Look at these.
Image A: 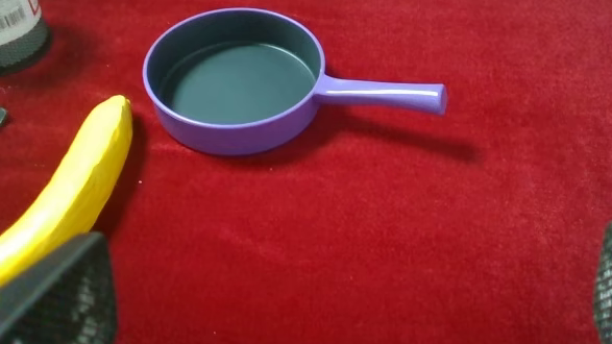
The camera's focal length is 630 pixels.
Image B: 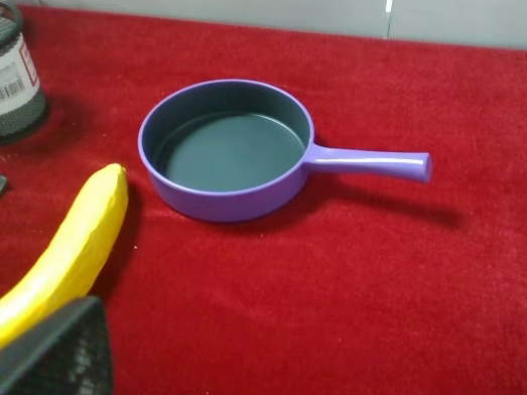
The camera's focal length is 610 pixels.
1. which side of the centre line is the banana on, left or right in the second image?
left
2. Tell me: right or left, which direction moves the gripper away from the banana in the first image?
right
